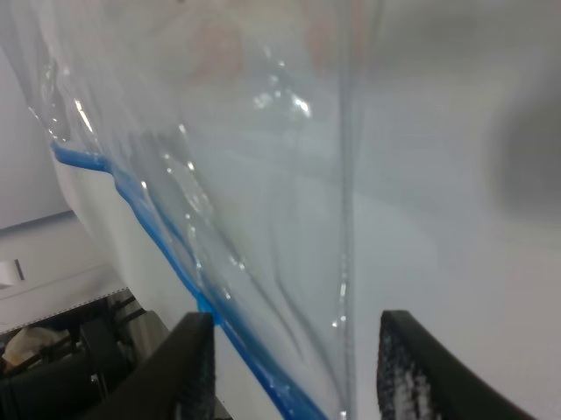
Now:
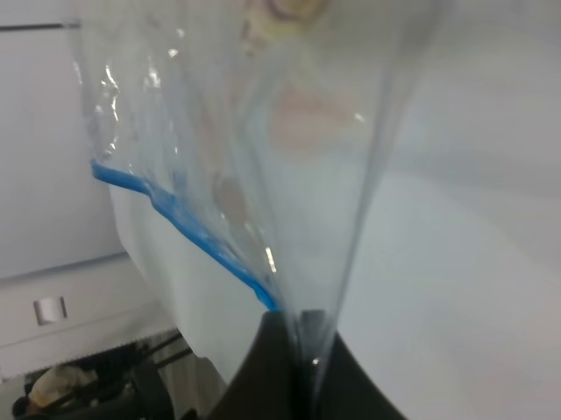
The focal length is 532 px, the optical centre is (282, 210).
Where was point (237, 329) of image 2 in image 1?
[175, 281]
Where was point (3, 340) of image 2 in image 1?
out of view
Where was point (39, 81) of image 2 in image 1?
out of view
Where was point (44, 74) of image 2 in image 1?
out of view
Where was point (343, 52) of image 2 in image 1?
out of view
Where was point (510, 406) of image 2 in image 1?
hidden
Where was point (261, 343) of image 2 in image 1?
on the gripper
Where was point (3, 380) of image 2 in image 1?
out of view
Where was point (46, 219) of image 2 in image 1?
out of view
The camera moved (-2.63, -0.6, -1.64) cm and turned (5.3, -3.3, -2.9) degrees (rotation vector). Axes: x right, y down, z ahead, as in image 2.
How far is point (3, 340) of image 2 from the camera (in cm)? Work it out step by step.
In image 1: out of view, so can't triangulate
Depth by eye ≈ 139.2 cm
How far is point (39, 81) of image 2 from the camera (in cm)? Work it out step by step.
In image 1: out of view, so can't triangulate
Depth by eye ≈ 80.4 cm
